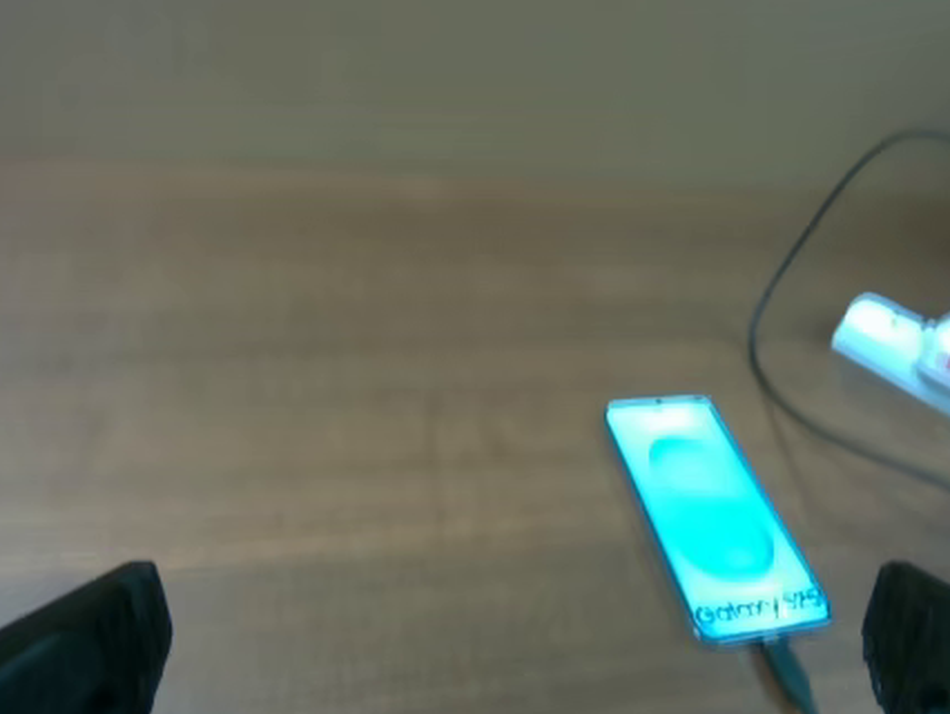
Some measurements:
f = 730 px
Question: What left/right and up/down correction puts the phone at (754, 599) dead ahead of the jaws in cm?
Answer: 11 right, then 18 down

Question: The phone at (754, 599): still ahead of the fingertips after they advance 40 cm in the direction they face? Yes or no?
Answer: no

